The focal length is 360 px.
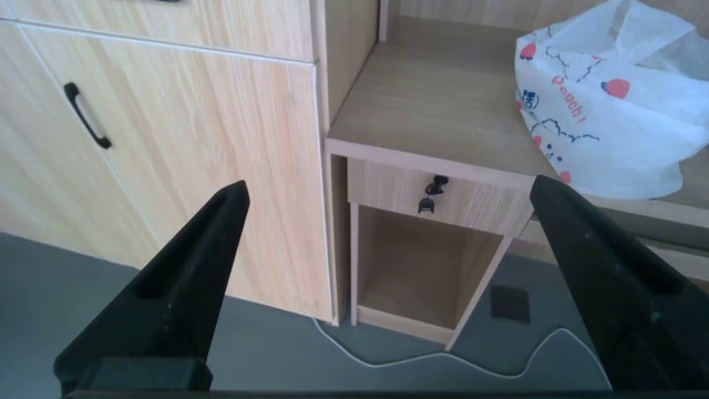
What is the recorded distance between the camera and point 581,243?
0.332 ft

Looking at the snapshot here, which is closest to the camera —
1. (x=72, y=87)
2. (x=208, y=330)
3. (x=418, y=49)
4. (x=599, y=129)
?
(x=208, y=330)

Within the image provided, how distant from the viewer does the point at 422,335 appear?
3.253ft

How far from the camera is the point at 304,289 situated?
2.854 ft

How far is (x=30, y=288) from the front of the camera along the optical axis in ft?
3.584

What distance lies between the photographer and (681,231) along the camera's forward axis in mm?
499

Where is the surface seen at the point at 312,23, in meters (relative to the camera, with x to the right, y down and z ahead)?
(-0.046, -0.204, 0.405)

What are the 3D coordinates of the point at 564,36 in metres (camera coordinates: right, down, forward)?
(0.319, -0.260, 0.550)

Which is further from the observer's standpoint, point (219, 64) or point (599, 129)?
point (219, 64)

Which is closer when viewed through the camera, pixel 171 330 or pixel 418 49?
pixel 171 330

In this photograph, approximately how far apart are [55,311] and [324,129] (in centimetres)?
105.8

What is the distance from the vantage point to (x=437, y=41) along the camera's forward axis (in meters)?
0.710

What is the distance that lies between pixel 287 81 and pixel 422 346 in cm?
81.0

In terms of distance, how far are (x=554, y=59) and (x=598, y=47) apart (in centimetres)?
15.9

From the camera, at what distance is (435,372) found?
0.961 meters

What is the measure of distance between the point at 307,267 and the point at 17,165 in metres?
0.685

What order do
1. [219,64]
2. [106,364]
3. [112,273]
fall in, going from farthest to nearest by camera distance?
[112,273]
[219,64]
[106,364]

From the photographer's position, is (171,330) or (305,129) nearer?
(171,330)

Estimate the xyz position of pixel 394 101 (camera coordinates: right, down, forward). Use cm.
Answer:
(6.5, -16.7, 57.8)

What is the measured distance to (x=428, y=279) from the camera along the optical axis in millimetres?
1000

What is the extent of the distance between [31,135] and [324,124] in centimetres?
61.2

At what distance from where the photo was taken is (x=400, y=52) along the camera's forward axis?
2.238 feet

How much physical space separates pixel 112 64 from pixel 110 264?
84.7cm
